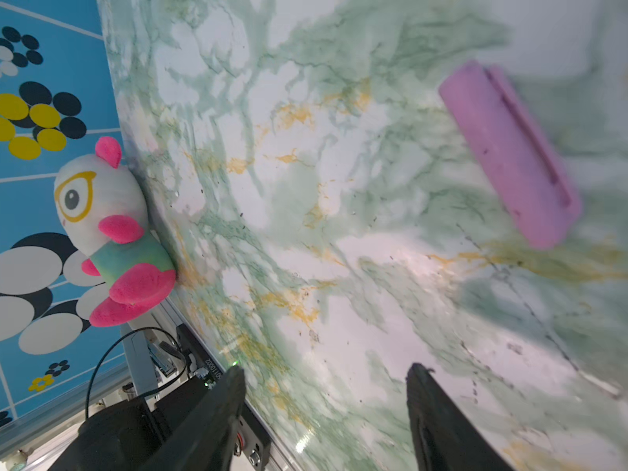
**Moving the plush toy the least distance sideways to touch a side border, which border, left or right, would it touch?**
left

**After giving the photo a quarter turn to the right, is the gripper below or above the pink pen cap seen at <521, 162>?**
above

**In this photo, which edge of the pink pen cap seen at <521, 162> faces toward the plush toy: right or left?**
left

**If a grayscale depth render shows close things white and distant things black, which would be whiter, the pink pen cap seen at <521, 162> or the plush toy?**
the pink pen cap

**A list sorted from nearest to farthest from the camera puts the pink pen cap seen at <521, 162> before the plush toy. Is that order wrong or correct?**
correct

